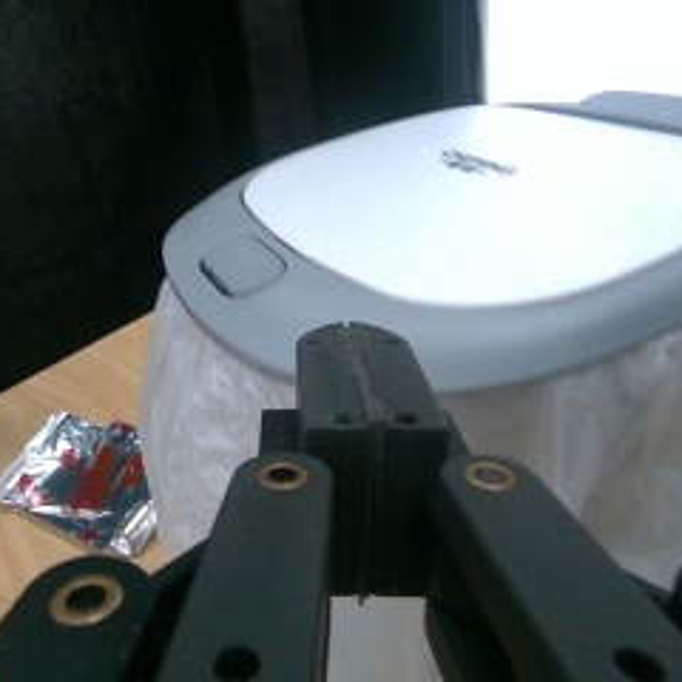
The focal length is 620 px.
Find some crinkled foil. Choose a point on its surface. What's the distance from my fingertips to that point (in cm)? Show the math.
Where the fingertips would meet: at (343, 376), depth ≈ 11.2 cm
Crinkled foil: at (72, 481), depth ≈ 48.7 cm
Forward = object depth − fingertip depth = 48.7 − 11.2 = 37.5 cm
Right of the fingertips ≈ -18.4 cm
Down from the fingertips ≈ 10.5 cm
Straight-line distance = √(forward² + right² + down²) = √(37.5² + (-18.4)² + 10.5²) = 43.1 cm
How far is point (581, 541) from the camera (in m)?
0.060
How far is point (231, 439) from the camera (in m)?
0.175
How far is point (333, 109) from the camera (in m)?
1.663
